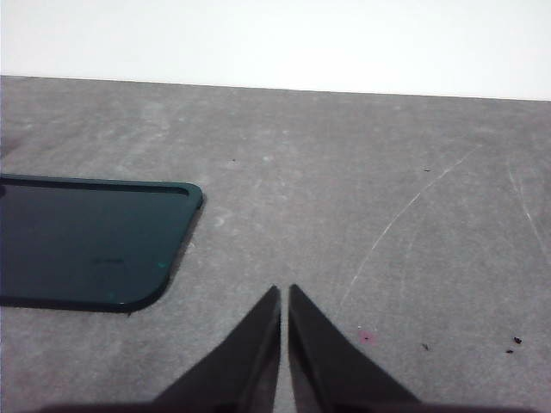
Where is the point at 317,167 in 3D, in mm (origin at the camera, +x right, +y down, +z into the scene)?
(40, -44, 448)

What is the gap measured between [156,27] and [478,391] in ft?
2.224

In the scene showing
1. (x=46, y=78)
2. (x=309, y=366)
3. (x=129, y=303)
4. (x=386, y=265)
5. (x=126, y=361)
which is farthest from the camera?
(x=46, y=78)

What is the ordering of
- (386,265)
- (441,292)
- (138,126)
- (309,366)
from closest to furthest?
(309,366)
(441,292)
(386,265)
(138,126)

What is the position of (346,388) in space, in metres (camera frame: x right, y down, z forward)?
(0.011, 0.033, 0.070)

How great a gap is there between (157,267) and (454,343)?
213 millimetres

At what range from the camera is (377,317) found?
0.865ft

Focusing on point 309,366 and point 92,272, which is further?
point 92,272

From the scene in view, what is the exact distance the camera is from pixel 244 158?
0.461 metres

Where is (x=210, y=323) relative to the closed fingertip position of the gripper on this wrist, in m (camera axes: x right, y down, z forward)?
(-0.048, 0.048, 0.133)

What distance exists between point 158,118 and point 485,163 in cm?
44.0

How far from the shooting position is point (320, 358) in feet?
0.260

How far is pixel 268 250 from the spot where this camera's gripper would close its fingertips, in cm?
19.7

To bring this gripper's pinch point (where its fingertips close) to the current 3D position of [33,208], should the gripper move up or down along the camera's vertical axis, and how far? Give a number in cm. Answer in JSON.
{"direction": "up", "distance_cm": 2.7}

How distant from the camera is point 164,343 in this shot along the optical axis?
0.242m

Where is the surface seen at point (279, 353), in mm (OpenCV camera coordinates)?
(-1, 43, 112)

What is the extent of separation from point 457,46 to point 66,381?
675mm

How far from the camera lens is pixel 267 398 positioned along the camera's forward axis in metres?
0.095

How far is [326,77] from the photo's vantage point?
2.207ft

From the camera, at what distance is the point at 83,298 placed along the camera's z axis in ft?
0.872

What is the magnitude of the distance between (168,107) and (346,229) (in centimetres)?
38.6

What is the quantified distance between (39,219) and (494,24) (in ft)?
2.209

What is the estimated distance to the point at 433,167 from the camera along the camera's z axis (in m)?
0.454

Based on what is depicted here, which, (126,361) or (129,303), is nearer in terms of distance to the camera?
(126,361)

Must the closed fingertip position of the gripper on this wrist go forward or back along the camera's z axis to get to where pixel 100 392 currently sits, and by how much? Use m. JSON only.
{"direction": "forward", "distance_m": 0.091}

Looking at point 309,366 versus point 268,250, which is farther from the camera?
point 268,250

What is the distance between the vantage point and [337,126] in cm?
55.4
